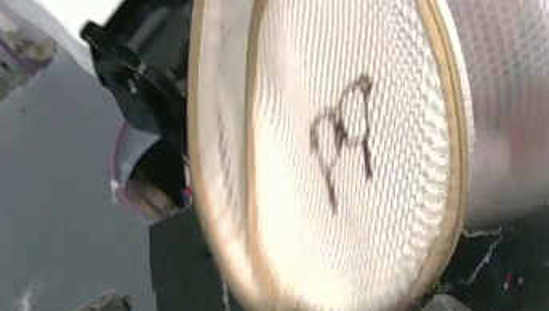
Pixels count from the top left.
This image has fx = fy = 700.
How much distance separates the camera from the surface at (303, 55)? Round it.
about 0.24 meters
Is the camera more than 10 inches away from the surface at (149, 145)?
yep
